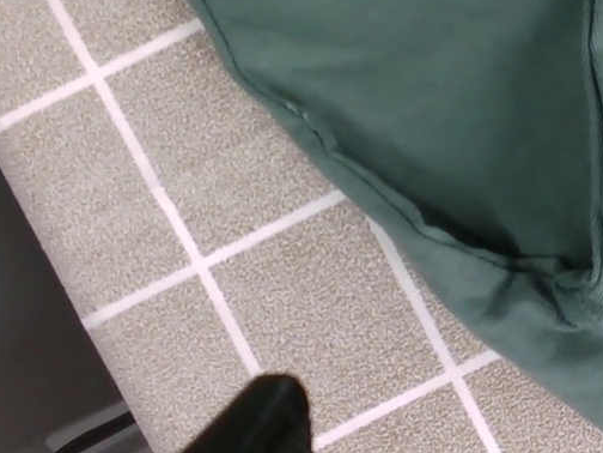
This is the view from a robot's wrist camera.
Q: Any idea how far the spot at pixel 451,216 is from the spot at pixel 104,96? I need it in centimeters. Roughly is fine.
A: Just about 8 centimeters.
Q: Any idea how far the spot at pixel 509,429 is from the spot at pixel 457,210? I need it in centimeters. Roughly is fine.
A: Just about 5 centimeters.
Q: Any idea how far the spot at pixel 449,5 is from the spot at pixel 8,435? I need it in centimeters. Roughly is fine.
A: Just about 34 centimeters.
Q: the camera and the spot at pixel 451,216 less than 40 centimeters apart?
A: yes
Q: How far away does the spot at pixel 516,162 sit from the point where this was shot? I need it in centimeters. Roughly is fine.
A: Approximately 24 centimeters.
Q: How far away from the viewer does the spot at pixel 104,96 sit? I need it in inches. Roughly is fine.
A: The camera is 10 inches from the spot at pixel 104,96.
